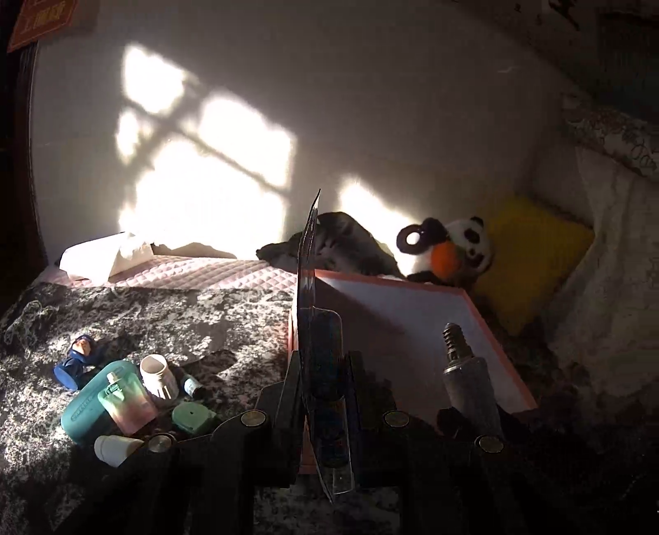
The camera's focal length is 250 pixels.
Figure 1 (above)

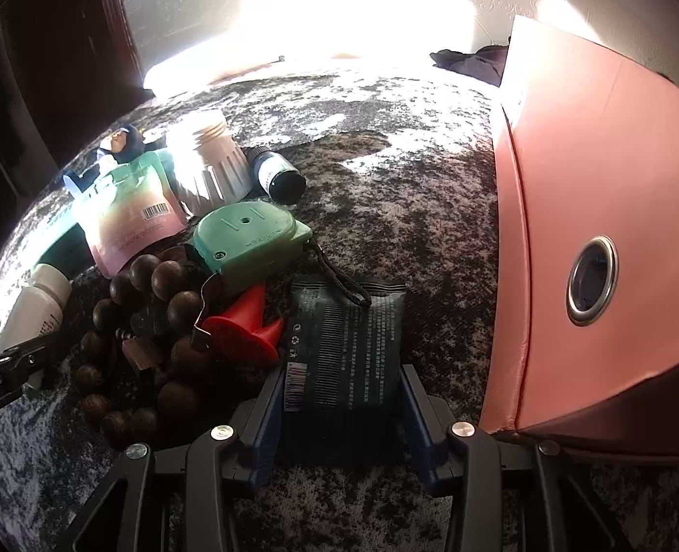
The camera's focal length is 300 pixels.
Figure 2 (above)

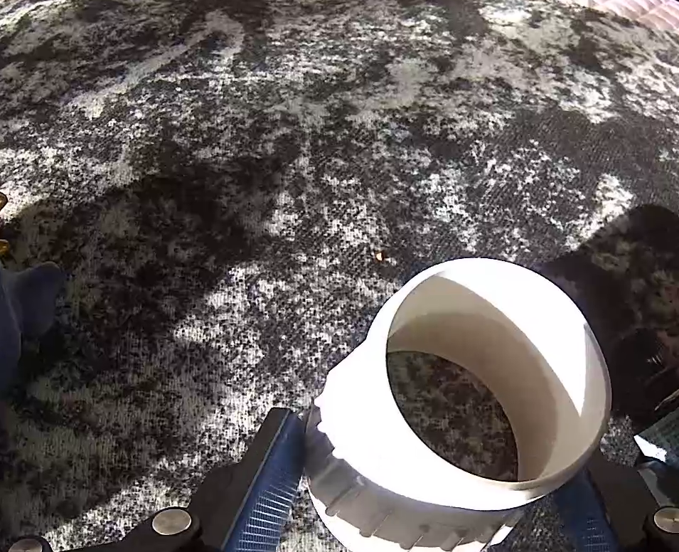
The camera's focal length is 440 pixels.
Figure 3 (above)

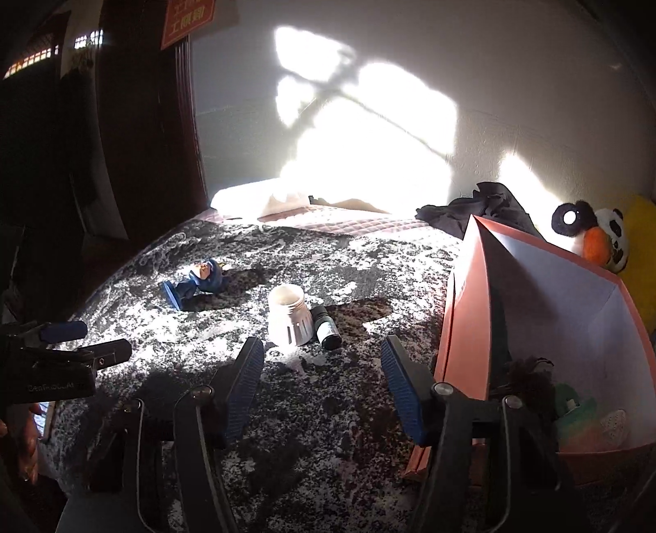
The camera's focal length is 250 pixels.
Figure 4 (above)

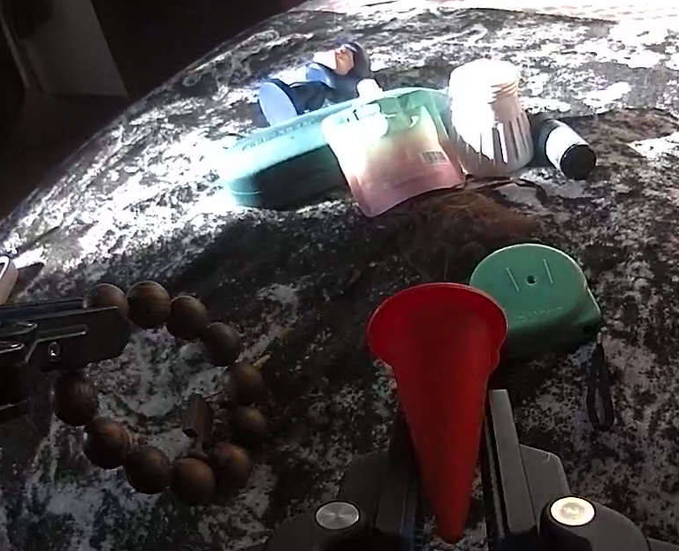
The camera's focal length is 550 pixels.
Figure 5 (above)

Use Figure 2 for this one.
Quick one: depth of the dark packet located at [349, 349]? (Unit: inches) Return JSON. {"result_in": 4.7}
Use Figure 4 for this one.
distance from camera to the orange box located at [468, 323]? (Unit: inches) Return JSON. {"result_in": 8.2}
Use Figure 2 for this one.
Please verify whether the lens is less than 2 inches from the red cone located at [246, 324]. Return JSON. {"result": false}
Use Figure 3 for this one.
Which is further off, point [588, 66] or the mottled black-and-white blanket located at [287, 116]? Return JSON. {"result": "point [588, 66]"}
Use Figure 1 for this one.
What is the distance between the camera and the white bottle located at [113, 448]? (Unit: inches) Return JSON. {"result_in": 9.4}
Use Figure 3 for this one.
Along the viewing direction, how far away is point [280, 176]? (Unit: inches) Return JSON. {"result_in": 6.4}
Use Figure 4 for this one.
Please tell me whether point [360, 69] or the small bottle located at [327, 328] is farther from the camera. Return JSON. {"result": "point [360, 69]"}
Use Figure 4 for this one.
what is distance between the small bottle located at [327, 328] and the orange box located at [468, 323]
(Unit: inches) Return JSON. {"result_in": 6.2}
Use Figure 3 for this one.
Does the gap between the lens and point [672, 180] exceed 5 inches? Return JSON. {"result": true}
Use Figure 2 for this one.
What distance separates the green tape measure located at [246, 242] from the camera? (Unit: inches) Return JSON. {"result_in": 5.3}
